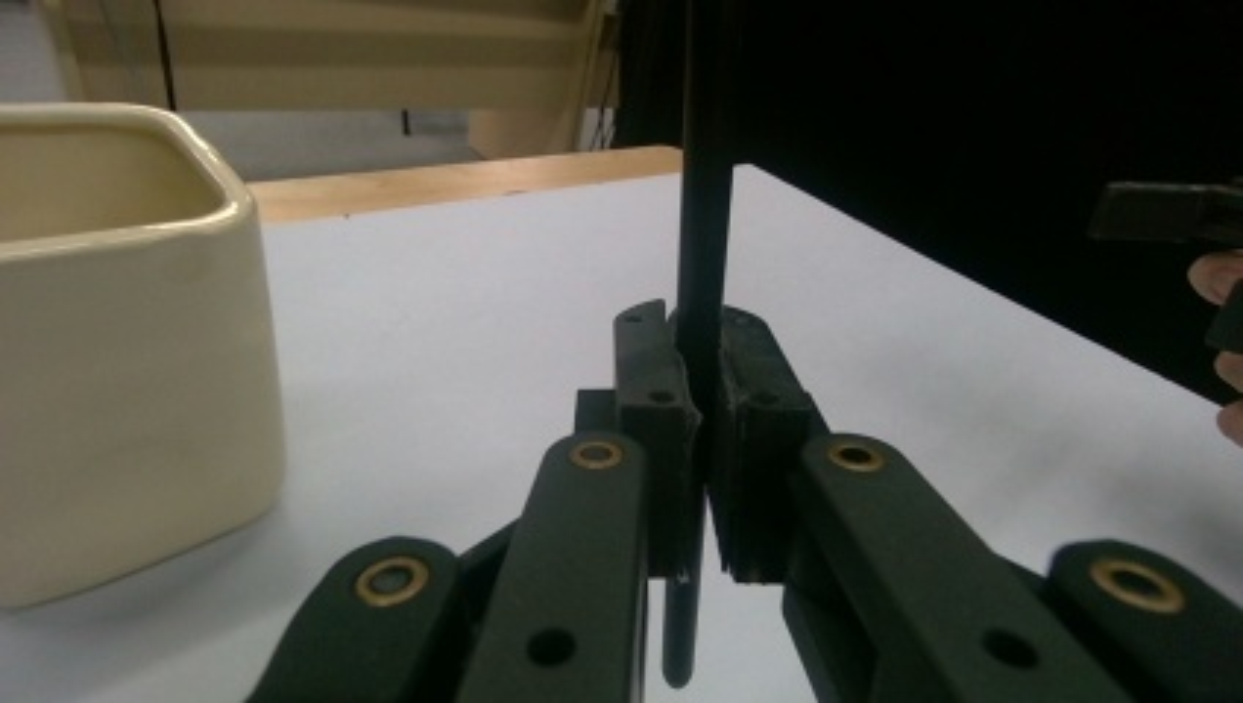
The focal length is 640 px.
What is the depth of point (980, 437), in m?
0.331
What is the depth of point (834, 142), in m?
1.131
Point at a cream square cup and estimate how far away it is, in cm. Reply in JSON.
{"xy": [139, 385], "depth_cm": 14.7}
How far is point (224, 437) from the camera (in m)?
0.172
